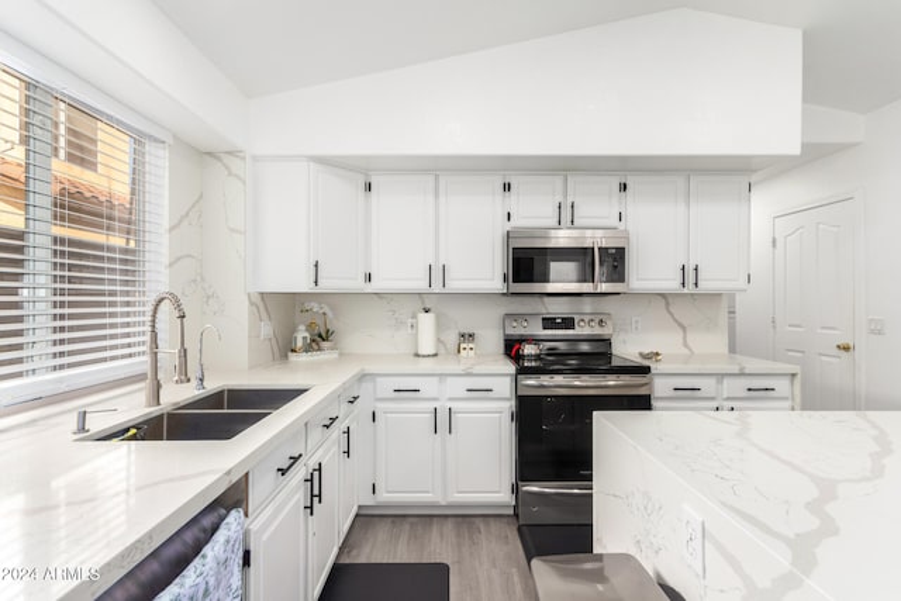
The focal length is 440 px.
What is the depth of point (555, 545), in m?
2.332
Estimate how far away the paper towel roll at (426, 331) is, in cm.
299.4
